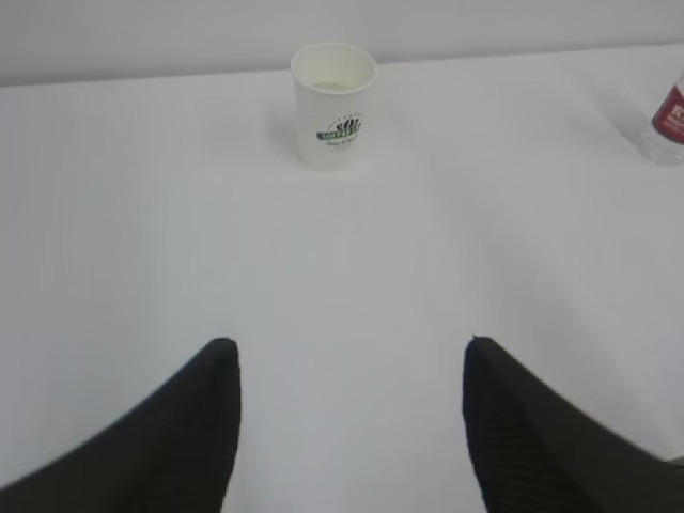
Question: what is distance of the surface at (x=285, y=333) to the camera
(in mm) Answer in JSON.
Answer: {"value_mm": 447}

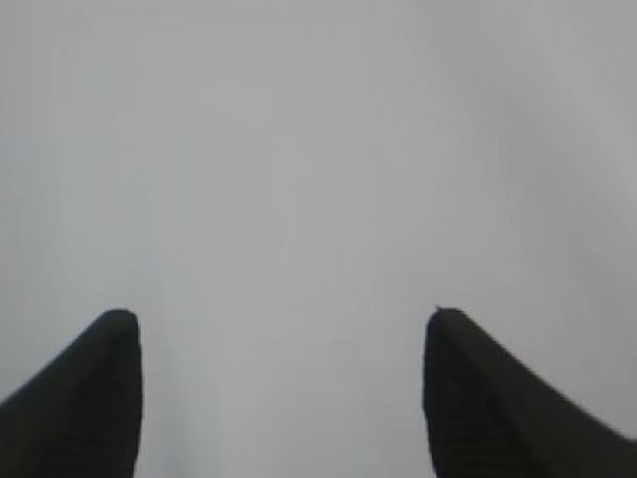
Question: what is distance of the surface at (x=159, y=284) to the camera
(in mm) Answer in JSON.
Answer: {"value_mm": 368}

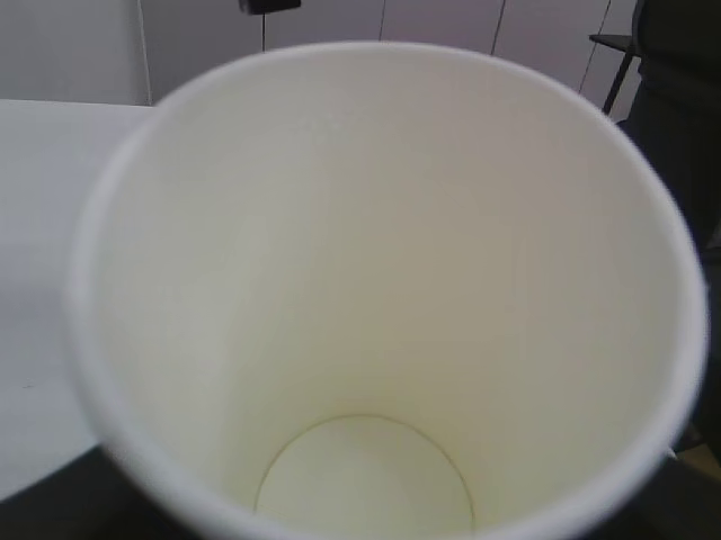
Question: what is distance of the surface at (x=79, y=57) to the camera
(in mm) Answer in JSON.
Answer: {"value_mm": 917}

